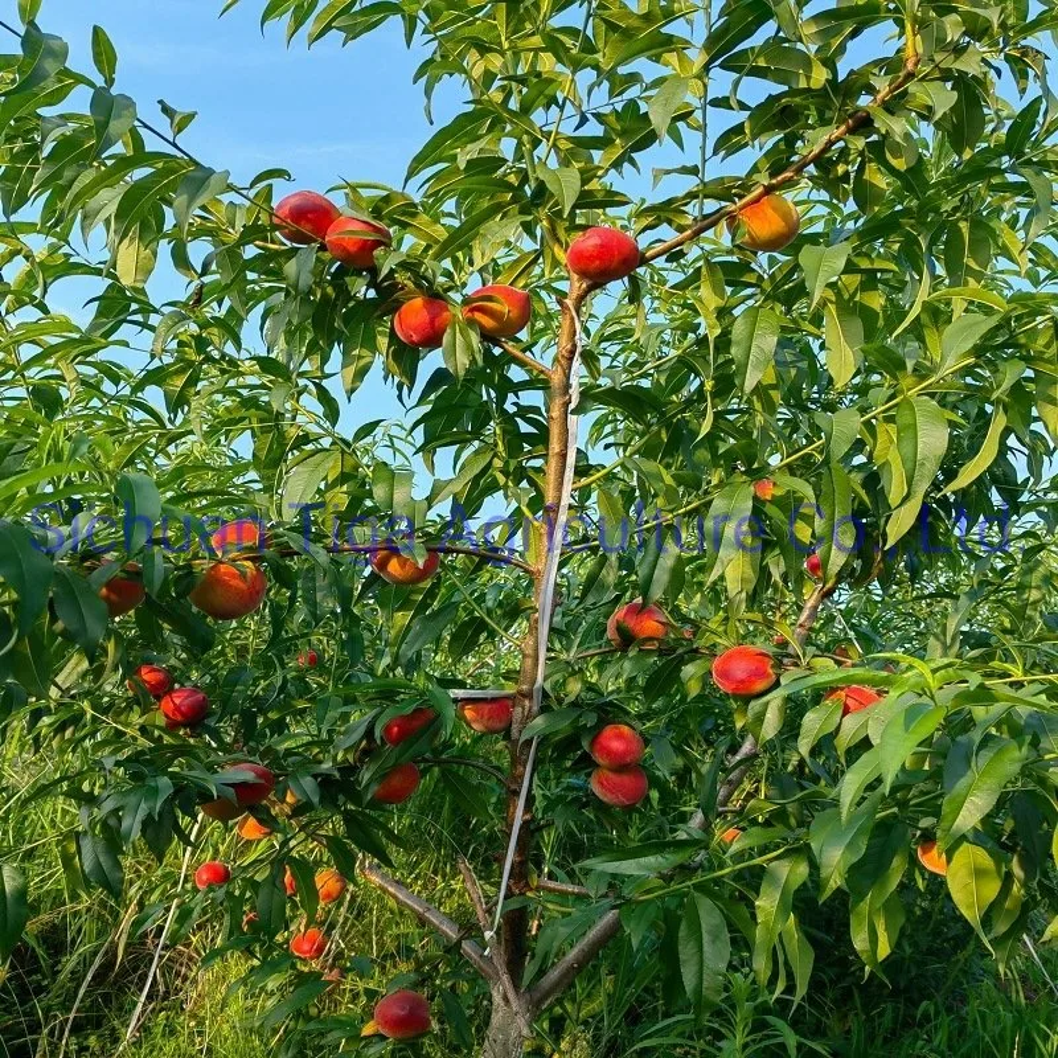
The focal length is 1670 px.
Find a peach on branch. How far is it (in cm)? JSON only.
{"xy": [230, 590], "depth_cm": 157.3}
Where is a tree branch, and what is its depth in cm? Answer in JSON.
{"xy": [430, 918], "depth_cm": 180.9}
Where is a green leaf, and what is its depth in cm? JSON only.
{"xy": [917, 458], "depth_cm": 136.9}
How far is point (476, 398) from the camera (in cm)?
164.6
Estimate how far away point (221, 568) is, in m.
1.567
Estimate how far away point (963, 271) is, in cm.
153.6
